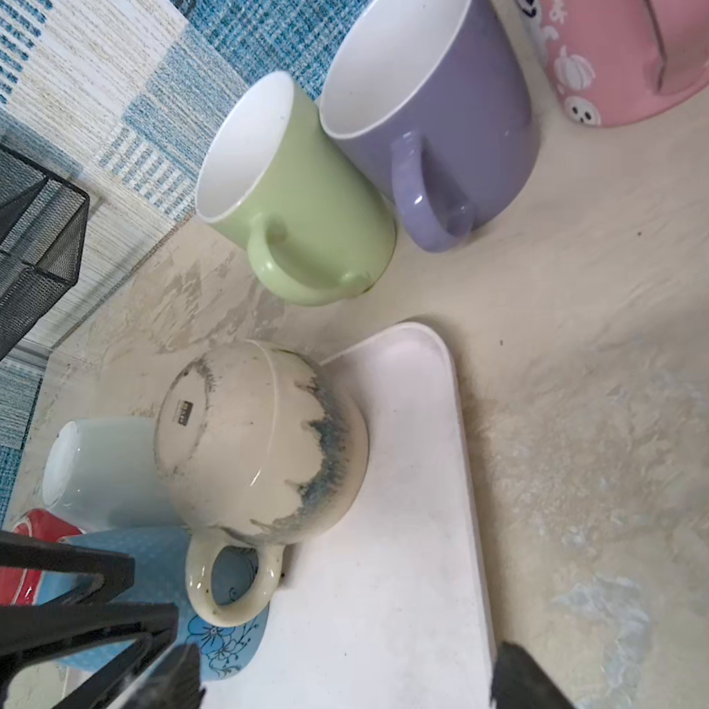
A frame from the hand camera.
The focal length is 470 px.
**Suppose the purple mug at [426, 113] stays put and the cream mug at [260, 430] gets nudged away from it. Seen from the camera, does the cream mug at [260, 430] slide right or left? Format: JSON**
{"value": "left"}

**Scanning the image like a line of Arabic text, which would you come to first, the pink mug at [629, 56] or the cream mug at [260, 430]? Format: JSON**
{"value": "the pink mug"}

